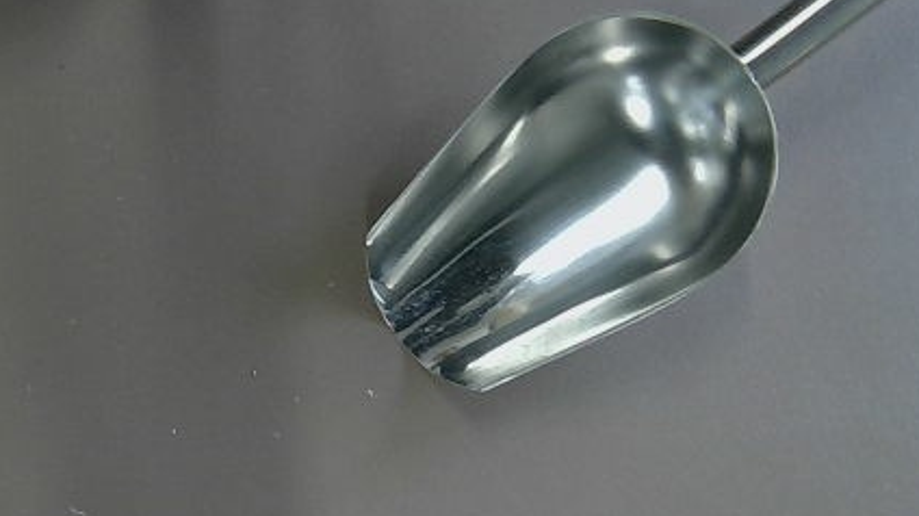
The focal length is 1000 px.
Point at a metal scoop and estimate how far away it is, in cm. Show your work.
Position in the image: (607, 174)
Edge pixels: (618, 18), (768, 192)
Span in the image = sqrt((768 - 618)^2 + (192 - 18)^2) = 230 px
Actual span: about 7.6 cm
Depth = focal length * actual span / span in the image = 1000 * 7.6 / 230 = 33.0 cm
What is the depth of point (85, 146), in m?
0.378
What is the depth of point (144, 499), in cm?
37.4
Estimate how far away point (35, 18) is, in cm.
38.0
